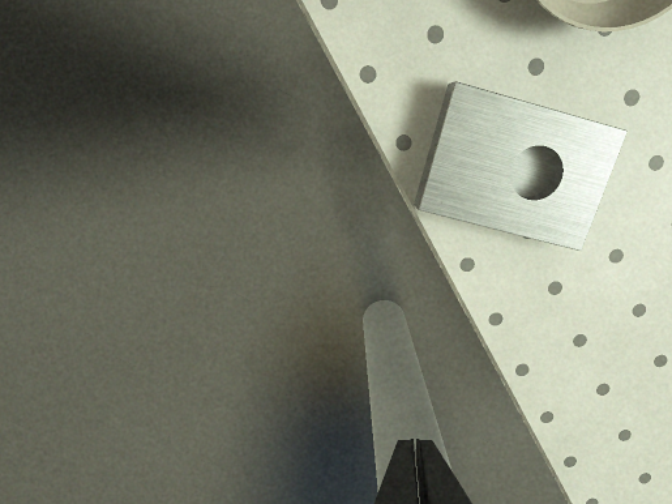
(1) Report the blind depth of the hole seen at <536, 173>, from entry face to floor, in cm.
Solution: 1.3 cm
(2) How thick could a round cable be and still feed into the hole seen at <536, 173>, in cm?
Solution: 3.1 cm
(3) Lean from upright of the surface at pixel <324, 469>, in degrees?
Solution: 90 deg
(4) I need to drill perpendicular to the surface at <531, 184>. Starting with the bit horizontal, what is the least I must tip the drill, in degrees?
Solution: 90 deg
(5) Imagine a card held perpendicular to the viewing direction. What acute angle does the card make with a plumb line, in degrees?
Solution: 75 deg
